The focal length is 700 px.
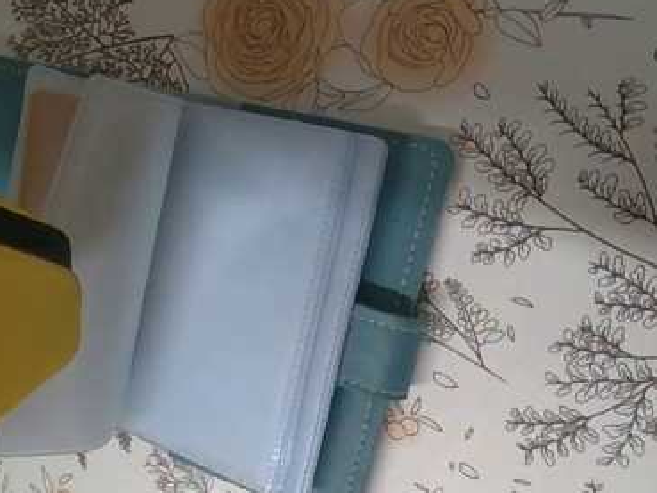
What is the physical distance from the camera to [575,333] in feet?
0.548

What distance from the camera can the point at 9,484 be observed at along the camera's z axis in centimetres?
22.8

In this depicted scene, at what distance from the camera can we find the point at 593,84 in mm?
164

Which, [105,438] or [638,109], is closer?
[638,109]

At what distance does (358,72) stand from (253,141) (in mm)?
32

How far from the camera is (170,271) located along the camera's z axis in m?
0.187

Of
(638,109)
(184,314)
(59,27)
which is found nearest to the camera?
(638,109)

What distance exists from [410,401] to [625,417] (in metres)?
0.050

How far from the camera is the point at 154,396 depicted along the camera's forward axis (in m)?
0.193

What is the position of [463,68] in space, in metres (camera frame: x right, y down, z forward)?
(0.032, -0.042, 0.173)

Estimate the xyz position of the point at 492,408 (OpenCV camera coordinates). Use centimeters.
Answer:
(4.0, 4.0, 17.4)

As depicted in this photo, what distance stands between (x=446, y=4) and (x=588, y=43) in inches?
1.32

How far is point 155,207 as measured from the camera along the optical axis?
179 millimetres

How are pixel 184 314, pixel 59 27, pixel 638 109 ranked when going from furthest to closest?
pixel 59 27 → pixel 184 314 → pixel 638 109

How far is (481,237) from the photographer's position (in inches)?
6.81

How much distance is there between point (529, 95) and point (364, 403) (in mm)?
83

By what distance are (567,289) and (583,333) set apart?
0.011 metres

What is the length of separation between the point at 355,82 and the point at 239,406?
0.295 feet

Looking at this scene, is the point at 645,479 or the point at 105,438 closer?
the point at 645,479

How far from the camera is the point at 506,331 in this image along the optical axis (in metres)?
0.172

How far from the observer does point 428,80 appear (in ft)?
0.576

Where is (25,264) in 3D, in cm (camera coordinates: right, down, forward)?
(-4.4, 0.3, 9.8)
